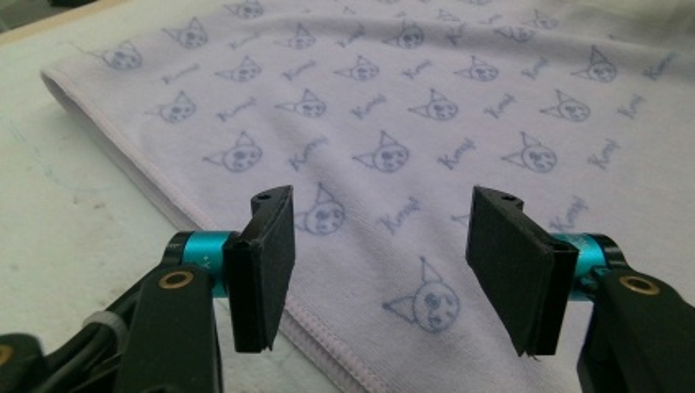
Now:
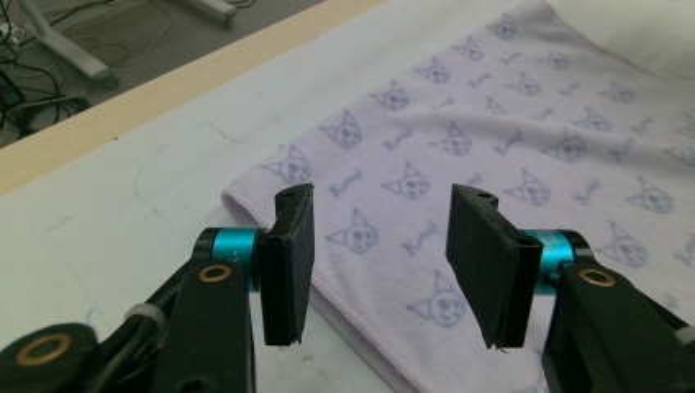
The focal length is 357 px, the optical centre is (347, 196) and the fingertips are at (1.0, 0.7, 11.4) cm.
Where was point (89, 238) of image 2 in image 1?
out of view
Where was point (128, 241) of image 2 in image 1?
out of view
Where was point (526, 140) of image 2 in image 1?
[369, 33]
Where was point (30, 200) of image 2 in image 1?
out of view
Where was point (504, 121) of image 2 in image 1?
[347, 19]
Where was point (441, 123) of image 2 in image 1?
[289, 26]
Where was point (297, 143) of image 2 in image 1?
[133, 38]
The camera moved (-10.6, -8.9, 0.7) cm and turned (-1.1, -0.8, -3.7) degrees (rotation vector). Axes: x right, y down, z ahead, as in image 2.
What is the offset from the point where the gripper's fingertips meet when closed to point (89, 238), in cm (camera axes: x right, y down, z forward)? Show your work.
Match in image 1: out of view, so can't triangulate
Estimated depth: about 21.0 cm
Right of the camera: about -15.4 cm
Down from the camera: about 2.5 cm
From the fingertips = (right, down, depth) - fingertips = (-15.4, 2.5, 21.0) - (1.0, 0.7, 11.4) = (-16.4, 1.8, 9.6) cm
Between the fingers? no
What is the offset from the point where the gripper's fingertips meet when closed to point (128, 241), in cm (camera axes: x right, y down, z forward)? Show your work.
Match in image 1: out of view, so can't triangulate
Estimated depth: about 20.9 cm
Right of the camera: about -13.0 cm
Down from the camera: about 2.7 cm
From the fingertips = (right, down, depth) - fingertips = (-13.0, 2.7, 20.9) - (1.0, 0.7, 11.4) = (-14.0, 2.0, 9.5) cm
Between the fingers? no
